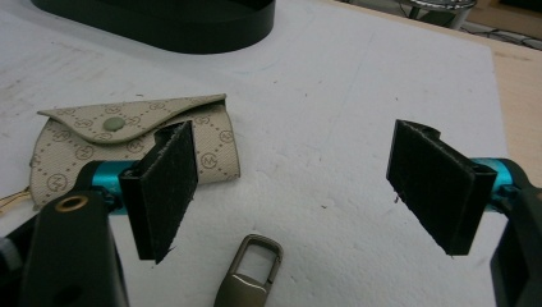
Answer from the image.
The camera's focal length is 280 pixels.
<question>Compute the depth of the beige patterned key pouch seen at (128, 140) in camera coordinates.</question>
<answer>13.9 cm.</answer>
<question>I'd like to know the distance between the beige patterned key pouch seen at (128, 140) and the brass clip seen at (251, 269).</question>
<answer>8.8 cm.</answer>
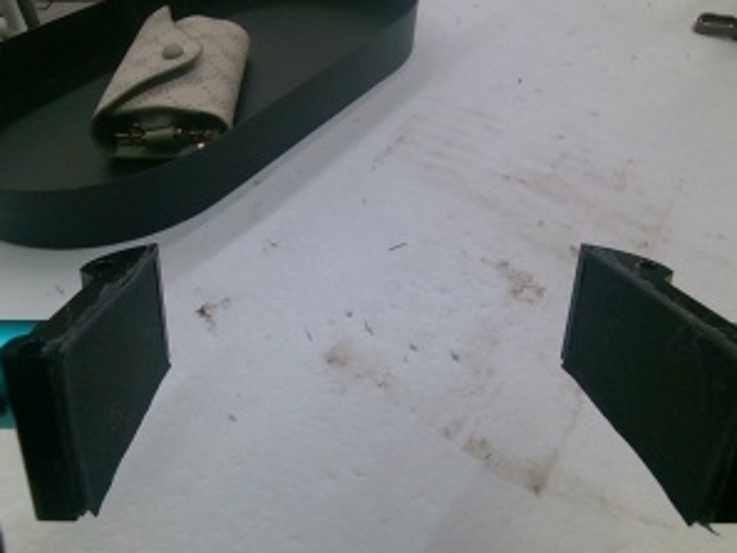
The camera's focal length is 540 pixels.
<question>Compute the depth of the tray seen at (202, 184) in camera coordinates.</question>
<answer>21.5 cm.</answer>
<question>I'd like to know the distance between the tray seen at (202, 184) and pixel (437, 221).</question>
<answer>9.9 cm.</answer>
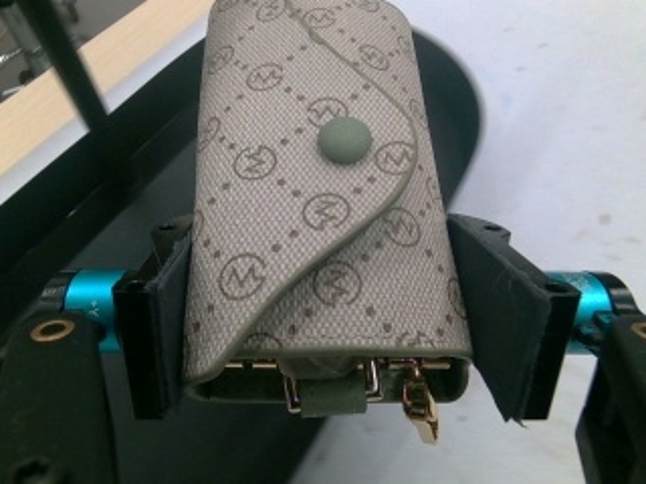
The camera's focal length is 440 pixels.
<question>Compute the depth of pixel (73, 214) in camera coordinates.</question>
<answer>18.5 cm.</answer>
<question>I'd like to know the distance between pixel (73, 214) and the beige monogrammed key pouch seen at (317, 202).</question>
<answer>15.6 cm.</answer>
